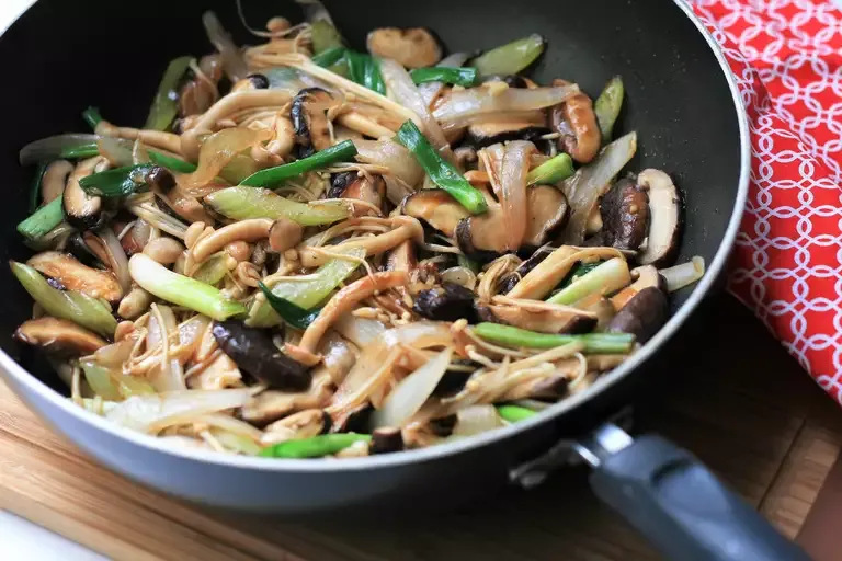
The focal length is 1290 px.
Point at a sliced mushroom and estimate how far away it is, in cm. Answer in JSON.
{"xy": [496, 233], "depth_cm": 45.3}
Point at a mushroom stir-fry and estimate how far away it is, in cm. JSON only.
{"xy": [345, 249], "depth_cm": 44.8}
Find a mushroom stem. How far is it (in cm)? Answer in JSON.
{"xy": [368, 243], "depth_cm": 44.9}
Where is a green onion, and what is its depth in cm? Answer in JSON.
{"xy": [555, 340], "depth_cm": 41.4}
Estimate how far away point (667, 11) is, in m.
0.479
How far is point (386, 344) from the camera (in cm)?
41.6
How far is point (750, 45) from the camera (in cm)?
51.8
